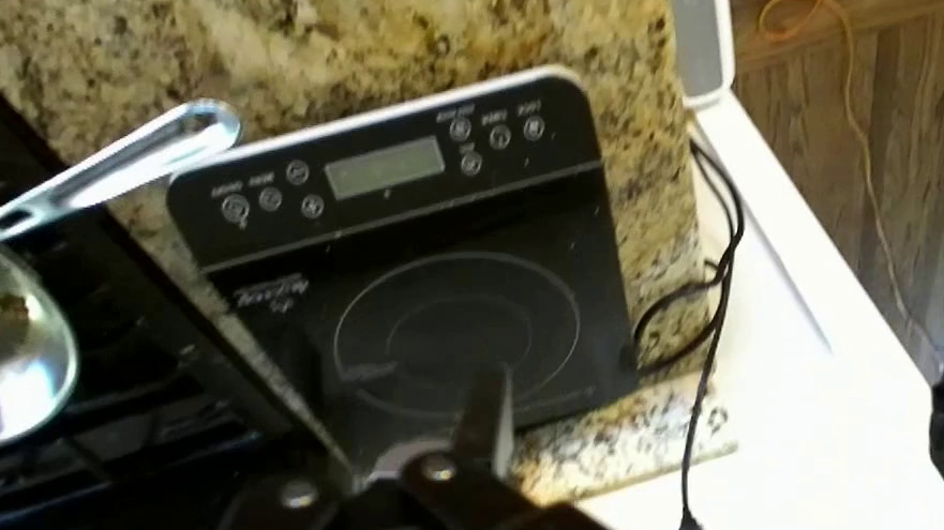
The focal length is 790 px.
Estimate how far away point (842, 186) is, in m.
2.164
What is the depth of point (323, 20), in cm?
52.9
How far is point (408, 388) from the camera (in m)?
0.664
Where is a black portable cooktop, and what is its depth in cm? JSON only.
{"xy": [456, 308], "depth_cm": 61.6}
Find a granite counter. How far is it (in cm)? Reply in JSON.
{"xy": [371, 18], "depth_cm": 53.5}
